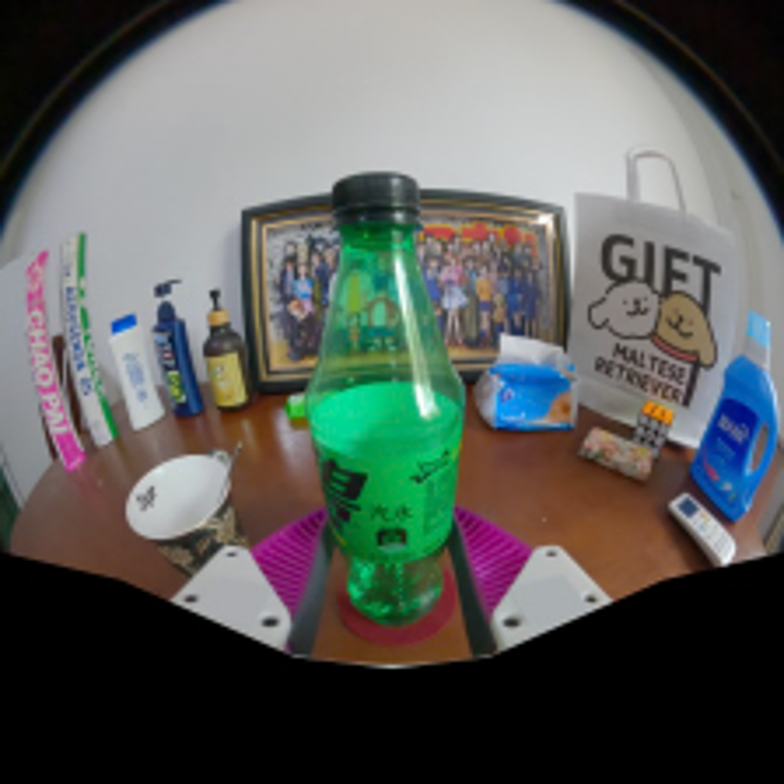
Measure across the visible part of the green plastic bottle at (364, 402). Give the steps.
Actual span ≈ 5.7 cm
Edges: (308, 414), (459, 384)
Apparent span = √((459 − 308)² + (414 − 384)²) = 154 px
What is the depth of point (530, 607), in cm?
6.5
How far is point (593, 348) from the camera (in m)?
0.412
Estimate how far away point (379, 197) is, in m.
0.083
